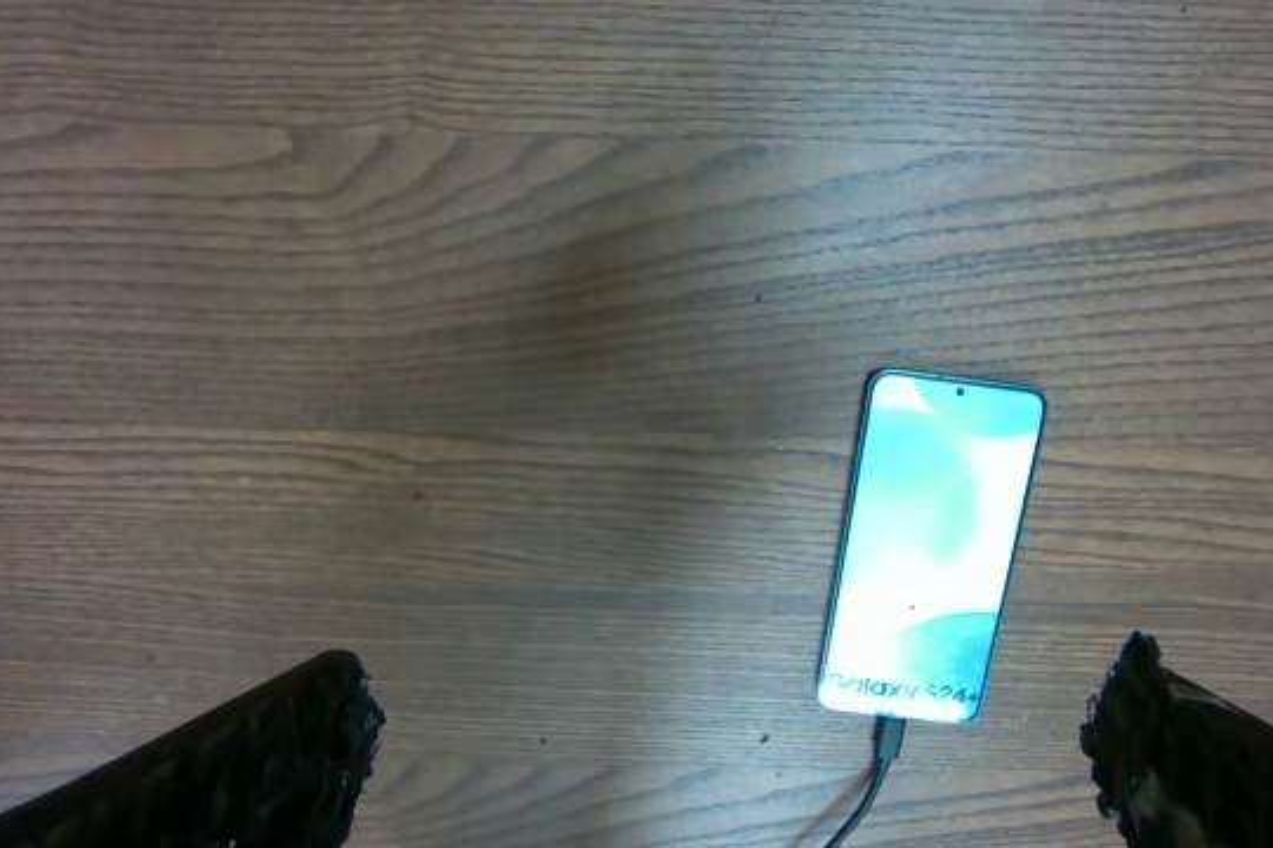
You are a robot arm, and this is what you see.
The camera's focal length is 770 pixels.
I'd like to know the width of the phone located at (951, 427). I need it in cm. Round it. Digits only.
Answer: 8
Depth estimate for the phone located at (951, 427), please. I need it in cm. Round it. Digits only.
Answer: 32
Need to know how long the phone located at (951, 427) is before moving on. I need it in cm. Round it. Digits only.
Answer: 16
